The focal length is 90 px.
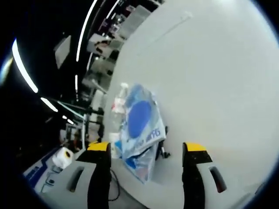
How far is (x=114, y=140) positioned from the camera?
0.239 m

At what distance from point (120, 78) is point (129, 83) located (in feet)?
0.614

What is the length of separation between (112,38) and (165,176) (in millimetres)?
3335

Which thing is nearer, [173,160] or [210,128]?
[210,128]

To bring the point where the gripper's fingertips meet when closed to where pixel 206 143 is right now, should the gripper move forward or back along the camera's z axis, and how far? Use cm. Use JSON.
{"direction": "back", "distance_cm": 2.3}

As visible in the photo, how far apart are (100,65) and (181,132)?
4553mm

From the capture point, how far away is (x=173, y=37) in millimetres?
230

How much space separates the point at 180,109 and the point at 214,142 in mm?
87

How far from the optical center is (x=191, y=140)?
0.127 metres

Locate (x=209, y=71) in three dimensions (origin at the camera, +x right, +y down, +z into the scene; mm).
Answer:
(114, -54, 128)

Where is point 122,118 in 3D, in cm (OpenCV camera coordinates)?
(-8.2, 6.3, 33.9)

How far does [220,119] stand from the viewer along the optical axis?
0.097 meters

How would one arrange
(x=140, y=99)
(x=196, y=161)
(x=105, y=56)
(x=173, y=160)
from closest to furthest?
(x=196, y=161) < (x=173, y=160) < (x=140, y=99) < (x=105, y=56)

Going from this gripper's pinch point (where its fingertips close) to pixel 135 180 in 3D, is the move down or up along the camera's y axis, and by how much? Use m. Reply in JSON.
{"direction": "down", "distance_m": 0.177}

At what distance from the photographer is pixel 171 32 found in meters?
0.241

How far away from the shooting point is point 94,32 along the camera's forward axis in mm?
2738

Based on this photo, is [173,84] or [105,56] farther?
[105,56]

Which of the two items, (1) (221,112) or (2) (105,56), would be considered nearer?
(1) (221,112)

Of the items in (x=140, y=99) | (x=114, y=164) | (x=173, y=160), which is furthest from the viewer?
(x=114, y=164)

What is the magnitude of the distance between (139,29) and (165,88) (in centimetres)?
72.4

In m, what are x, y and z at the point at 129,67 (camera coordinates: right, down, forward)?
(-0.077, -0.179, 0.454)

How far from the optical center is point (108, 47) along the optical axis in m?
2.582

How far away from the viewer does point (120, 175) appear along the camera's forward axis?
0.894 feet

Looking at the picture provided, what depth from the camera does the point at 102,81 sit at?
410.8cm

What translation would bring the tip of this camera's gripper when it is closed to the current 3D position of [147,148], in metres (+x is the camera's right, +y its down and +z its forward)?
(-0.007, 0.021, 0.010)

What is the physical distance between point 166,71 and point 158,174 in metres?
0.244

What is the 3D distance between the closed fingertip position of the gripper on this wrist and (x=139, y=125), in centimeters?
6.6
